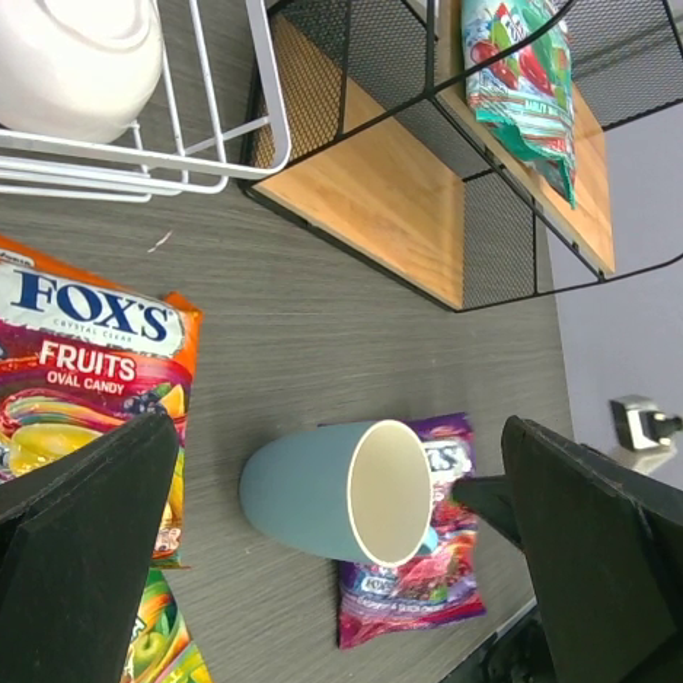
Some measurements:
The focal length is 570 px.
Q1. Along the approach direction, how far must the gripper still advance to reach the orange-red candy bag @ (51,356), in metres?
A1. roughly 0.081 metres

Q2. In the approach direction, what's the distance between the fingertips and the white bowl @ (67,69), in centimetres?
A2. roughly 16.8 centimetres

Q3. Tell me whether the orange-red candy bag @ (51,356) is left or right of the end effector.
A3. left

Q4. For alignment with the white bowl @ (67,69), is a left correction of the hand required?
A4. yes

